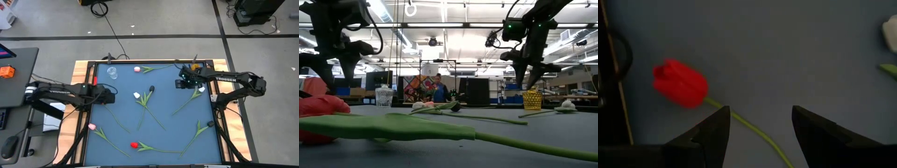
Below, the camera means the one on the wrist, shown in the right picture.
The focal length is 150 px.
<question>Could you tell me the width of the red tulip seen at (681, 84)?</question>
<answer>0.031 m</answer>
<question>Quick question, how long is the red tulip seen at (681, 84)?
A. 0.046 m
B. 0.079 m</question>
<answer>A</answer>
